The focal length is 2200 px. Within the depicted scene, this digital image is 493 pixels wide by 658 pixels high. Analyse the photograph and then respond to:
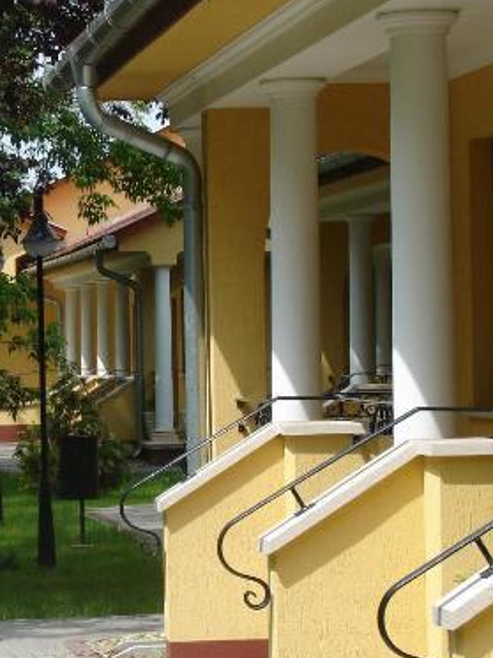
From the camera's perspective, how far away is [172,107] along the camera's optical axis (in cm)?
1314

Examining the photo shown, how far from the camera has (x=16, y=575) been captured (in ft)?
63.1

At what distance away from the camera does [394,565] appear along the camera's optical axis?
8.62m

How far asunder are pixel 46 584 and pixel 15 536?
211 inches

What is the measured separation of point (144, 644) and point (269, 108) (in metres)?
3.73

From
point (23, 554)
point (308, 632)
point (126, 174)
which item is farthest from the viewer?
point (126, 174)

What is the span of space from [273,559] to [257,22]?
2782 mm

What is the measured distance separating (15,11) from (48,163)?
35.3ft

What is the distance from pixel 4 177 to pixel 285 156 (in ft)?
28.5

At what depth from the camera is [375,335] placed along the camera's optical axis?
21.7 meters

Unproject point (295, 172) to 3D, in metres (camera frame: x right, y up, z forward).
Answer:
(0.24, 0.77, 10.83)

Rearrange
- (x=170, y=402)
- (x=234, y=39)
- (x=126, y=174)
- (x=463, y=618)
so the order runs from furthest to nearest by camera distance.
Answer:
(x=170, y=402) → (x=126, y=174) → (x=234, y=39) → (x=463, y=618)

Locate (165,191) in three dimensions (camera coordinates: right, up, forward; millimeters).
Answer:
(-1021, 1721, 27612)

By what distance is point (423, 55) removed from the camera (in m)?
8.79

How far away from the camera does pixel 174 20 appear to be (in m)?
9.81

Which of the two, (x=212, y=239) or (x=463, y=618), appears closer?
(x=463, y=618)

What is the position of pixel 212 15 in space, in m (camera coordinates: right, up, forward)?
(-0.15, 1.38, 9.69)

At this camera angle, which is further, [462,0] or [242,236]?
[242,236]

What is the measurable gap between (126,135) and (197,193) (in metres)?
0.64

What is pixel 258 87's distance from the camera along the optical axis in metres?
11.2

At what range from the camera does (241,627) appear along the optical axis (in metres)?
11.1

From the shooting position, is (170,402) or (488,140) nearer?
(488,140)

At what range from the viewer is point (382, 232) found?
20764 millimetres
